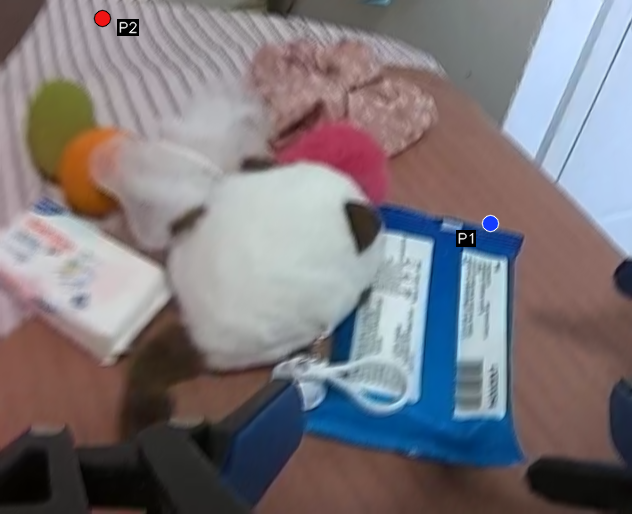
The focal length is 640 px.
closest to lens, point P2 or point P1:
Point P1.
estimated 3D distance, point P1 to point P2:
333 mm.
